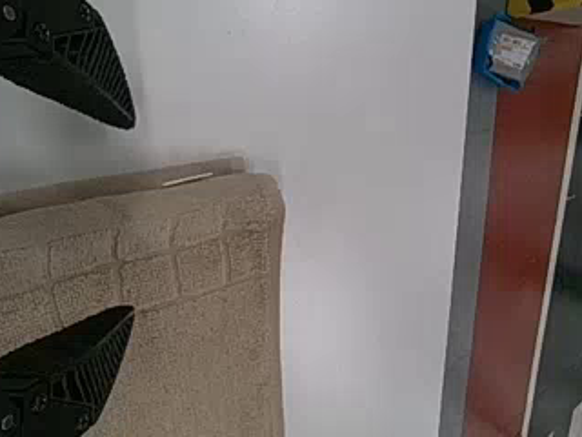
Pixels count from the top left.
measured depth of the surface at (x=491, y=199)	197.3 centimetres
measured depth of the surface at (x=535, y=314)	263.3 centimetres
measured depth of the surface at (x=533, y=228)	233.6 centimetres
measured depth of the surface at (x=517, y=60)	161.2 centimetres
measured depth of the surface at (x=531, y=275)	245.9 centimetres
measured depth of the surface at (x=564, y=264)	275.6 centimetres
